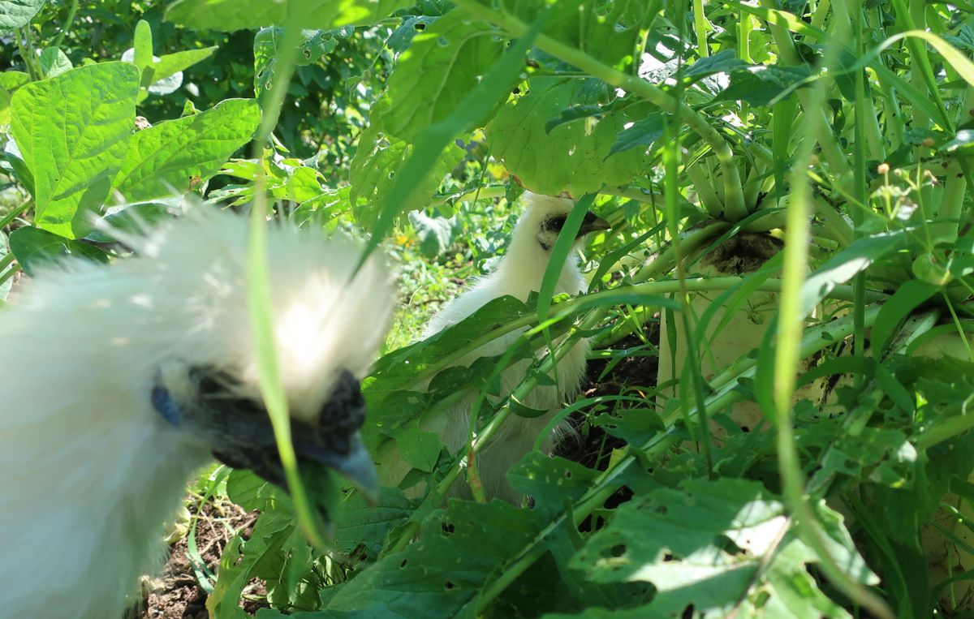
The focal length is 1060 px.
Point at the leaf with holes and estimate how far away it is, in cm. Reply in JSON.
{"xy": [565, 143], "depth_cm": 66.4}
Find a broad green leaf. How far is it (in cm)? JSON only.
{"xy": [75, 140], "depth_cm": 67.1}
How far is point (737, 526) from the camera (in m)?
0.439
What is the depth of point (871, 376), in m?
0.527
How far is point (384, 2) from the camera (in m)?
0.503
